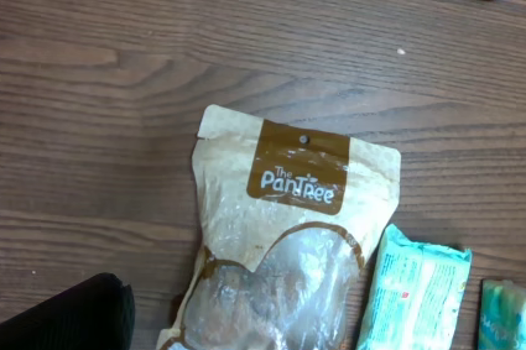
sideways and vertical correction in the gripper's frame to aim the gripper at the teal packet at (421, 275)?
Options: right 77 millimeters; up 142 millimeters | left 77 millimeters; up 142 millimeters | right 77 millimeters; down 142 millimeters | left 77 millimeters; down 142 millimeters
right 77 millimeters; down 142 millimeters
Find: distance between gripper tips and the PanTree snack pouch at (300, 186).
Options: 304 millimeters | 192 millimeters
192 millimeters
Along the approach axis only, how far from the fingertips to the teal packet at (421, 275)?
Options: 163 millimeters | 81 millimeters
163 millimeters
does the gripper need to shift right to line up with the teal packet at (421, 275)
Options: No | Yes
Yes
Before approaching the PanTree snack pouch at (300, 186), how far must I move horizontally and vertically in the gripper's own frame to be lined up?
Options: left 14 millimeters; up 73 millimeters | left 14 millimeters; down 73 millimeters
left 14 millimeters; down 73 millimeters
